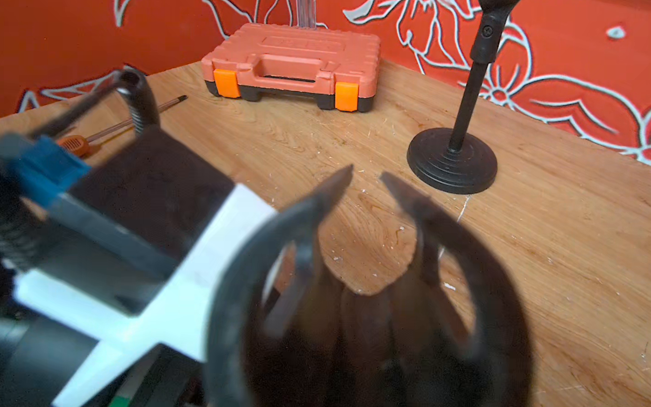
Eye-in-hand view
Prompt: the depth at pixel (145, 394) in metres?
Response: 0.118

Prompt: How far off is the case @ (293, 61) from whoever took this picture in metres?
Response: 0.475

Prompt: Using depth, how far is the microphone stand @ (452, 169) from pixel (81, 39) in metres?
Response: 0.608

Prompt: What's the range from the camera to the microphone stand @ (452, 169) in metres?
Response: 0.354

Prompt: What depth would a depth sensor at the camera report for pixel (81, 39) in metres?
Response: 0.524

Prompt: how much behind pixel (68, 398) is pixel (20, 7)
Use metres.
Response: 0.354

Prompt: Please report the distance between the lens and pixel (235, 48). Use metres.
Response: 0.504

